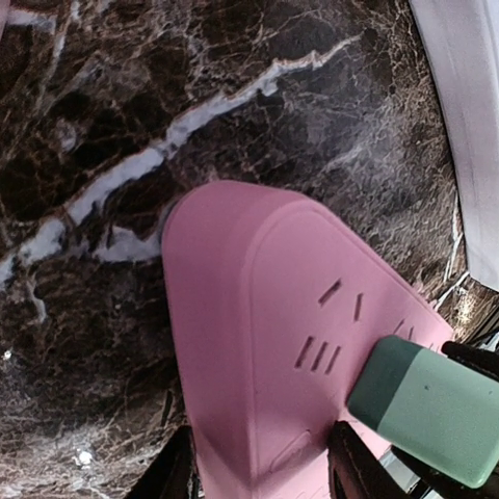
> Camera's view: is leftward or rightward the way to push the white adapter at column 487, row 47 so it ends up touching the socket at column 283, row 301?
Leftward
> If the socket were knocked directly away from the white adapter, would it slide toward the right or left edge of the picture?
Left
